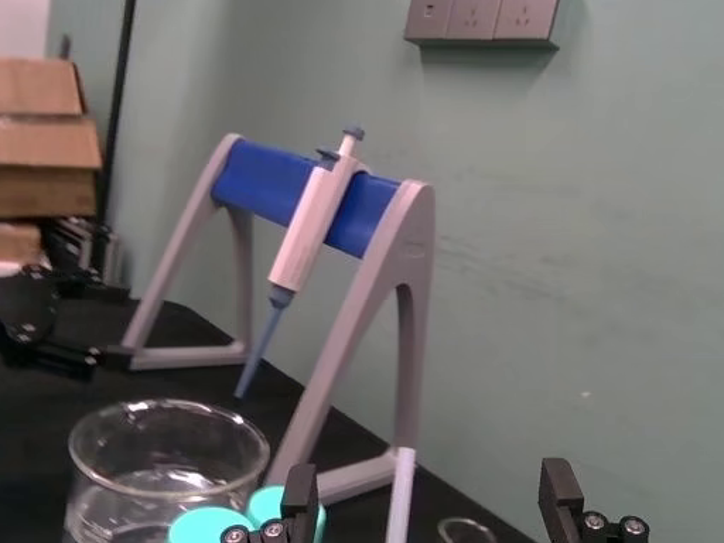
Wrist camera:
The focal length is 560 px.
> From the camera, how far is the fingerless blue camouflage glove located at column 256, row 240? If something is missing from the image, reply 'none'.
none
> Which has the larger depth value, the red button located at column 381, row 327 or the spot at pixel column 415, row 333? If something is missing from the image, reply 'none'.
none
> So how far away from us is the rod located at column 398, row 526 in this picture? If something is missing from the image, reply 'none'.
20.2 cm
